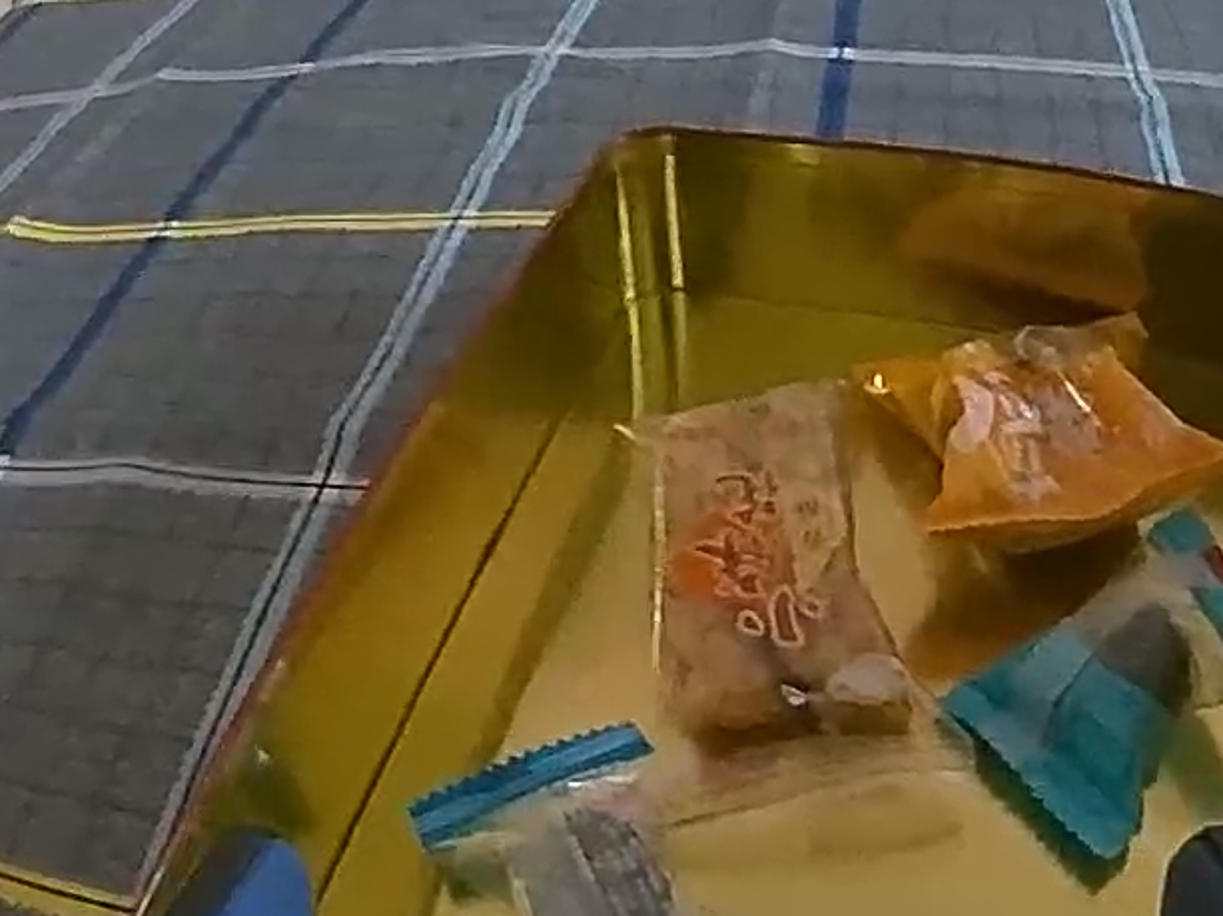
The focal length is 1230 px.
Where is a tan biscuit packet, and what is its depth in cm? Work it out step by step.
Position in the image: (765, 583)
Edge pixels: (656, 601), (856, 556)
Size in pixels = √((856 - 656)² + (601 - 556)²) = 205 px
Real size ≈ 3.7 cm
Distance = focal length × real size / size in pixels = 1230 × 3.7 / 205 = 22.2 cm
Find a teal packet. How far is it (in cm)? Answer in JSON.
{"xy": [1116, 691], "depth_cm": 20.5}
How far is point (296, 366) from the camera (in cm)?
30.6
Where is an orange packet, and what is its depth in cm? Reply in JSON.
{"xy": [1046, 442], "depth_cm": 23.6}
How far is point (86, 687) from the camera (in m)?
0.237
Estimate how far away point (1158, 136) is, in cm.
36.4
